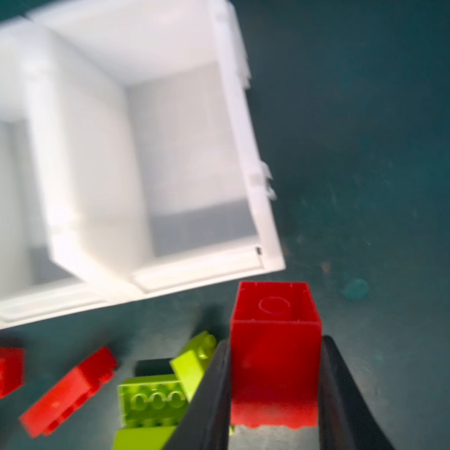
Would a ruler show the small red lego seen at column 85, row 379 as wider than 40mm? nope
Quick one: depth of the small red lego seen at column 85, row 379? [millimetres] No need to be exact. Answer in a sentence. The depth of the small red lego seen at column 85, row 379 is 202mm.
